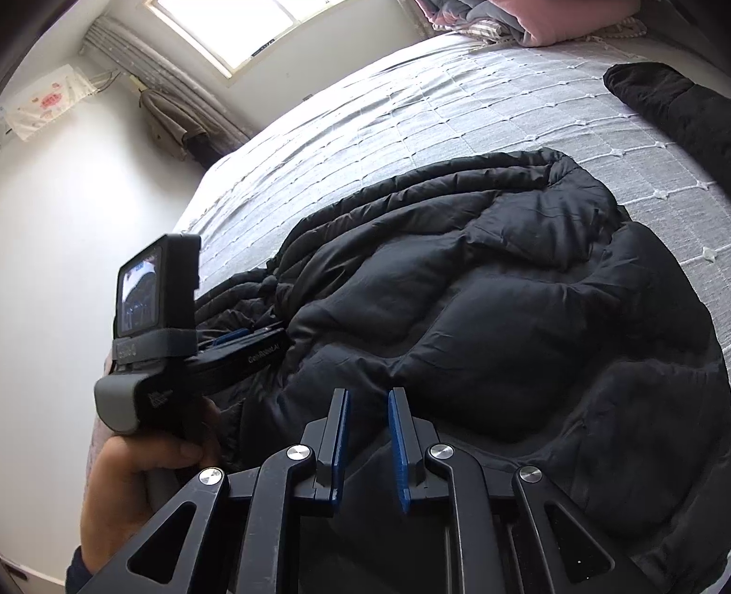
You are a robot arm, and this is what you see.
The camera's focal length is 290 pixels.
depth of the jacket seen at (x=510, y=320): 12.1 centimetres
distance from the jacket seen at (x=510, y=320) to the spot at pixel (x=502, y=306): 0.8 centimetres
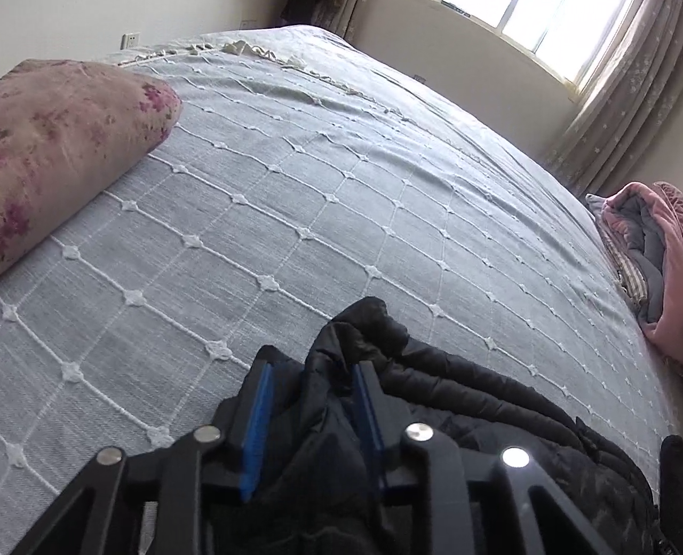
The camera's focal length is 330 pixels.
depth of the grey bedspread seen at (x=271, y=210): 28.9 centimetres
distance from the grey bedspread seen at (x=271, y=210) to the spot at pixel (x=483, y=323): 23.6 centimetres
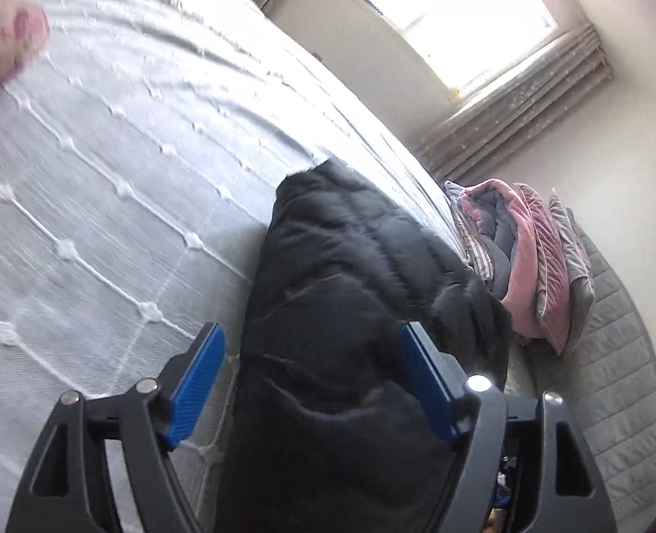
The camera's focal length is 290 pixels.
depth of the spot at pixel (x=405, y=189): 70.0 centimetres
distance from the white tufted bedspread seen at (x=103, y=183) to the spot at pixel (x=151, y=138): 7.4 centimetres
